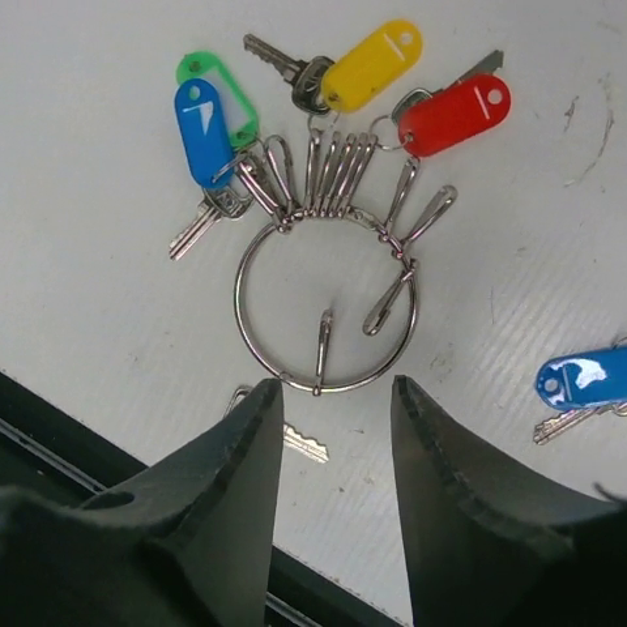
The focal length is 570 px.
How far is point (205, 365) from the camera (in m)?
0.267
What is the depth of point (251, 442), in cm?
9.8
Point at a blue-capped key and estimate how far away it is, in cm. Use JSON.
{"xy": [199, 111], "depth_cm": 24.9}
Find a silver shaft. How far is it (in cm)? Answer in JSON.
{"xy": [288, 65], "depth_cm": 25.0}
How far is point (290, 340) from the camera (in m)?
0.258
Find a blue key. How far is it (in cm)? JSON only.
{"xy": [614, 375], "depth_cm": 22.5}
